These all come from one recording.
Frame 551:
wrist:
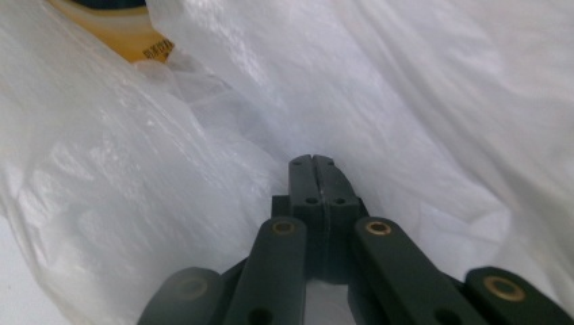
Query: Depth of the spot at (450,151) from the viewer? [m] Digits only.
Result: 0.139
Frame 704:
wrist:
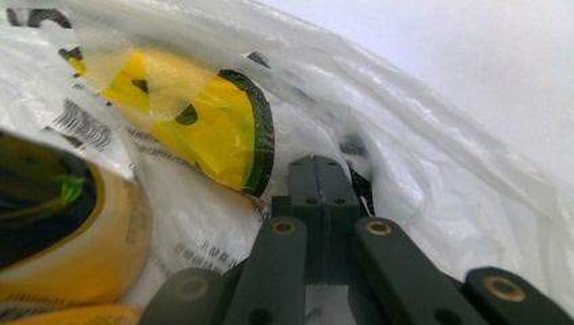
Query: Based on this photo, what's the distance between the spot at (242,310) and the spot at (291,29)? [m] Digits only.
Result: 0.134
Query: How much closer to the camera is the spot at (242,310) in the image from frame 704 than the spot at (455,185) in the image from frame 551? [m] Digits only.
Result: 0.086
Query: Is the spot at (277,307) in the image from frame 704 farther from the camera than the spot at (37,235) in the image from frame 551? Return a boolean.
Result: False
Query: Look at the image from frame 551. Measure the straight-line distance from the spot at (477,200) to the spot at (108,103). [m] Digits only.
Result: 0.181
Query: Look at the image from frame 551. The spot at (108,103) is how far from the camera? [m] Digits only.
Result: 0.145
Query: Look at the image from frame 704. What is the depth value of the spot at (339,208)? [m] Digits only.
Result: 0.081
